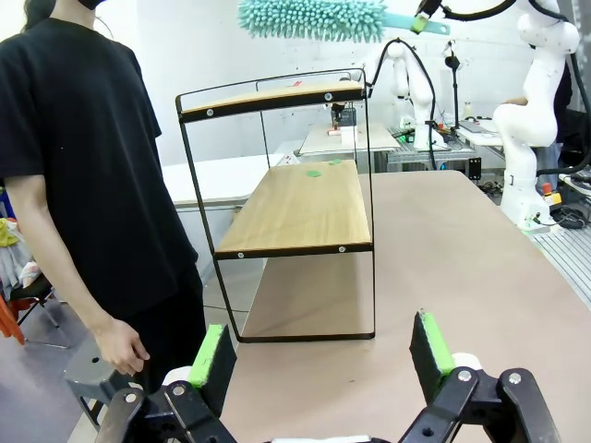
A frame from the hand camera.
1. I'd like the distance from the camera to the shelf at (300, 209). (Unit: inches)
20.1
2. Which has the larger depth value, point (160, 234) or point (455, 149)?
point (455, 149)
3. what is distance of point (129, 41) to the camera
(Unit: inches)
57.2
